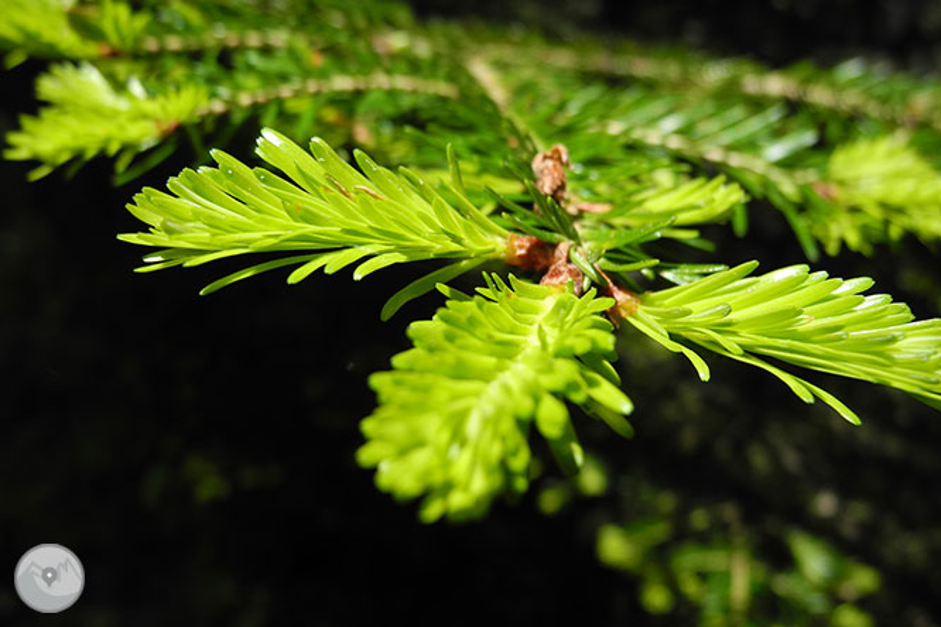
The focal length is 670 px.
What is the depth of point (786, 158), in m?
0.133
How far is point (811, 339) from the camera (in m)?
0.070
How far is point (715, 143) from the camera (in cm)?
13.1
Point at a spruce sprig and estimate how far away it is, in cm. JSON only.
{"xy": [308, 215], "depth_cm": 7.2}
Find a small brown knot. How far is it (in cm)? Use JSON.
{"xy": [551, 171], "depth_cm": 9.3}
